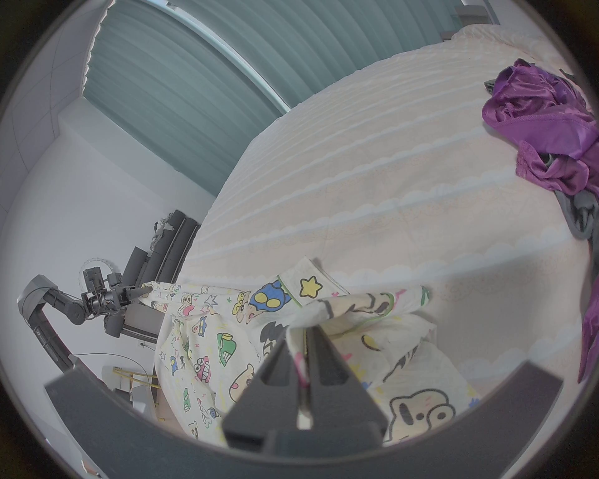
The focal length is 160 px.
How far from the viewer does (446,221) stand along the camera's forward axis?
0.110 m

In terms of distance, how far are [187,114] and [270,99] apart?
901 mm

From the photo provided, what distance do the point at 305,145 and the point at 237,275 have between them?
343 millimetres

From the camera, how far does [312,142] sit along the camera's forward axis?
1.168 ft

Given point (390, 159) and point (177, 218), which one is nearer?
point (390, 159)

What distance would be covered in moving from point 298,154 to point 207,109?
5.103ft

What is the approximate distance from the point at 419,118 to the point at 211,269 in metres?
0.508

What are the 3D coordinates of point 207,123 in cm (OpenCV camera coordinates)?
(-92.3, -116.7, 126.9)

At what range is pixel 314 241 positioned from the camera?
0.197m

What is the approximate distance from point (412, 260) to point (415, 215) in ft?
0.148

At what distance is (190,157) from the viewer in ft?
5.195

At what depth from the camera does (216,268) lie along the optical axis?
0.339 m

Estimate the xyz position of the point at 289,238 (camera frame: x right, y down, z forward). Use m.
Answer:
(-0.014, -0.003, 0.229)

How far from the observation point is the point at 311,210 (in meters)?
0.230

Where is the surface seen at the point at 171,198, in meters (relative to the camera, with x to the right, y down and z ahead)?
(-1.601, -0.519, 1.663)

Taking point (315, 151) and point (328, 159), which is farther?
point (315, 151)

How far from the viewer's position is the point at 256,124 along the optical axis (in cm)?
130.1

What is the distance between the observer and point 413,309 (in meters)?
0.091

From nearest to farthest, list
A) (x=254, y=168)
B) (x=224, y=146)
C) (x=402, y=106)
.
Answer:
(x=402, y=106), (x=254, y=168), (x=224, y=146)

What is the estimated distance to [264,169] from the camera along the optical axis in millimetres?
469

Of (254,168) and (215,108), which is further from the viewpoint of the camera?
(215,108)

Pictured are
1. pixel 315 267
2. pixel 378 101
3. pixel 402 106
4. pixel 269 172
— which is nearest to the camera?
pixel 315 267

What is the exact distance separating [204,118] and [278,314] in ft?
6.246
